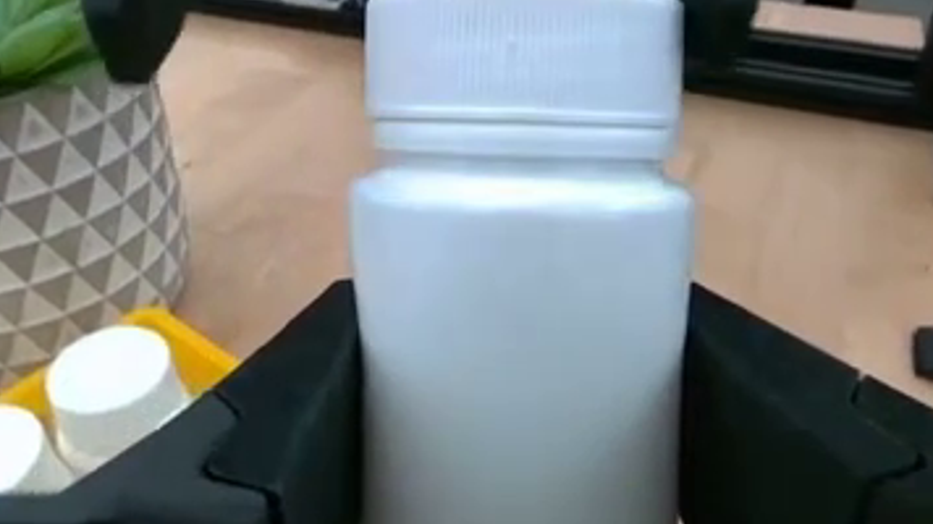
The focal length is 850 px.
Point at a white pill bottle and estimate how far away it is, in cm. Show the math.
Position in the image: (520, 328)
Edges: (357, 298), (687, 298)
Span in pixels = 687 − 357 = 330 px
True span ≈ 3.4 cm
Depth = focal length × true span / span in pixels = 850 × 3.4 / 330 = 8.8 cm
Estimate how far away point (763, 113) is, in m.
0.518
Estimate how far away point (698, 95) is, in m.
0.540
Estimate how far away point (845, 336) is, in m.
0.353
